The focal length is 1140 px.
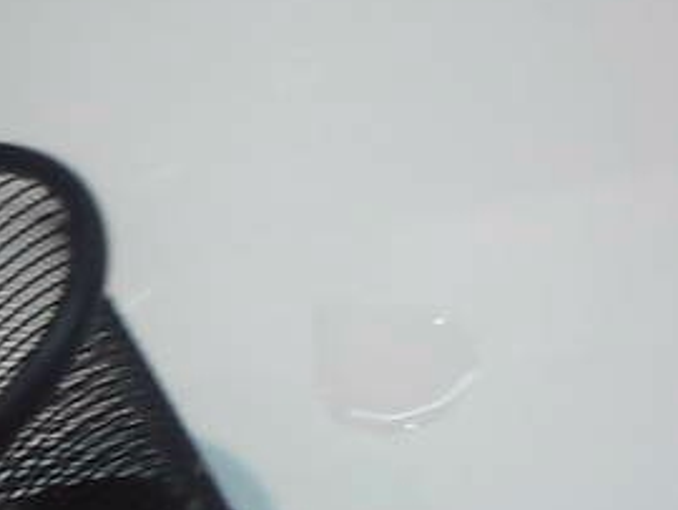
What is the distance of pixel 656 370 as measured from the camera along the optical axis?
9.69 inches

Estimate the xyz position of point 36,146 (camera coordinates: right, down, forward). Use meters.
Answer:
(-0.103, -0.037, 0.381)

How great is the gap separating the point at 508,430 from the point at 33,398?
124 mm

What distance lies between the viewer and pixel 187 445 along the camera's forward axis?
225mm

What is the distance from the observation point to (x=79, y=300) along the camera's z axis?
15.4 cm

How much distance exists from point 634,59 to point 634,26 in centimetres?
1.7

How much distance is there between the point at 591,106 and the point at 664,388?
10.1cm

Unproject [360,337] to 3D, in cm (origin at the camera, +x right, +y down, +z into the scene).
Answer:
(0.5, 2.0, 27.5)

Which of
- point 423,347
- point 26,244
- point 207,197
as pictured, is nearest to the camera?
point 26,244

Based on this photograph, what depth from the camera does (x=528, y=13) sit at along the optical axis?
0.359m

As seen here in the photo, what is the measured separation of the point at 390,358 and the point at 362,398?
1.3 centimetres

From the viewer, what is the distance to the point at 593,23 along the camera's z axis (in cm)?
34.6

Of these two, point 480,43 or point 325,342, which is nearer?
point 325,342

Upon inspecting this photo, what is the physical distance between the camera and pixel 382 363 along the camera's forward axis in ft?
0.875

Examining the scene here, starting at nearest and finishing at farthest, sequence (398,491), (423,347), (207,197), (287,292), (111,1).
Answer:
(398,491), (423,347), (287,292), (207,197), (111,1)

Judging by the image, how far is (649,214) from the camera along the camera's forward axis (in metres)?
0.280

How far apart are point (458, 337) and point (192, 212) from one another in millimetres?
99

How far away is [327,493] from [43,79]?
233 mm

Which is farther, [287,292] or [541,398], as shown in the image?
[287,292]

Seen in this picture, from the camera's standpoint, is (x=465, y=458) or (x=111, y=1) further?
(x=111, y=1)

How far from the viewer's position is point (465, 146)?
1.046 feet

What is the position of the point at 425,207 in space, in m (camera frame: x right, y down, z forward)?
(0.023, -0.013, 0.304)

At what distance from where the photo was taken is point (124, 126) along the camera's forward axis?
0.375 m
